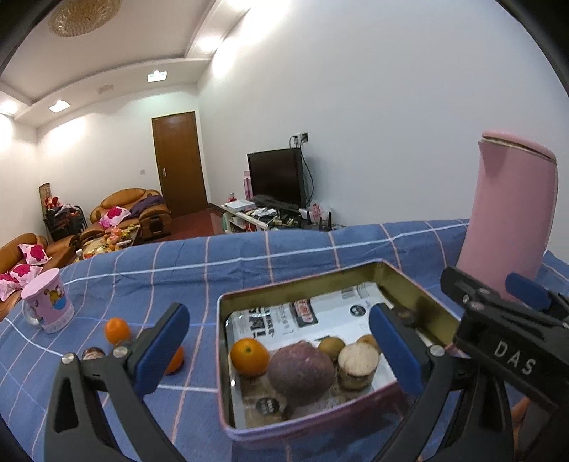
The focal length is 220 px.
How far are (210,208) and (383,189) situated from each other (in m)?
3.79

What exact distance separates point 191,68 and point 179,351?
4.32 m

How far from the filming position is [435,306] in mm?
162

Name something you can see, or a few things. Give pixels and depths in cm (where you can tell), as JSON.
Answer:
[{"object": "blue checked tabletop", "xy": [291, 256], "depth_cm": 29.1}, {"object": "pink mug", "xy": [48, 300]}, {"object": "pink tin", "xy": [306, 431]}]

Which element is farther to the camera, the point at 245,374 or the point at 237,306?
the point at 237,306

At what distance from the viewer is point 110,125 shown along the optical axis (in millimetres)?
2715

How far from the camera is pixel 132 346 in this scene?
0.209ft

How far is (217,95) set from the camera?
8.754ft

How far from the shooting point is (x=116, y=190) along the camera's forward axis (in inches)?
124.11

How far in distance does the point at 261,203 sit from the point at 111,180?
10.533 feet

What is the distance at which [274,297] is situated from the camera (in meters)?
0.24

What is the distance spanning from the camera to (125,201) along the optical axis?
3.01m

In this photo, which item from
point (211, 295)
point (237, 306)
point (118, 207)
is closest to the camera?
point (237, 306)

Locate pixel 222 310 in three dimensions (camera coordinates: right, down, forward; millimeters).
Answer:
(-58, 70, 214)

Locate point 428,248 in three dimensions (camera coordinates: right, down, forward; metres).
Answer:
(0.230, 0.009, 0.276)

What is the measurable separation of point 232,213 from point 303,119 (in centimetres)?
112.7

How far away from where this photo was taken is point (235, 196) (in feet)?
9.98

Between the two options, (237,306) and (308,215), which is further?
(308,215)
